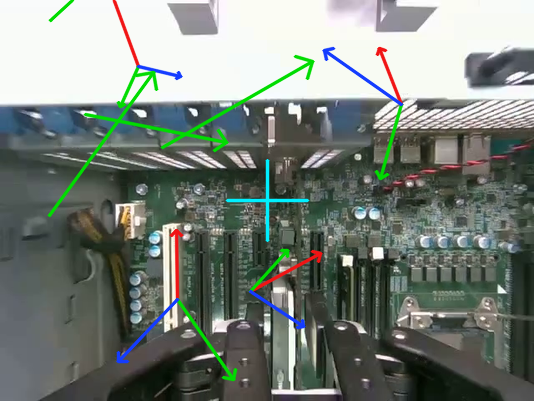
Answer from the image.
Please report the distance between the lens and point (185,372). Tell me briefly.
It's about 9.2 centimetres away.

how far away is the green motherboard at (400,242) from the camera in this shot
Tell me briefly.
About 23.5 centimetres.

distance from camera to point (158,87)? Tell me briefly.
Its depth is about 8.6 centimetres.

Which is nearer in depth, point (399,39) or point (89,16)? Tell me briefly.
The nearer one is point (399,39).

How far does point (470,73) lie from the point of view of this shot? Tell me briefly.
It's about 8.5 centimetres away.

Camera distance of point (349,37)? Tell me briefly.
8.5 centimetres or so.

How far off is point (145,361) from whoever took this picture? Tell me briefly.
Somewhere near 8.6 centimetres.

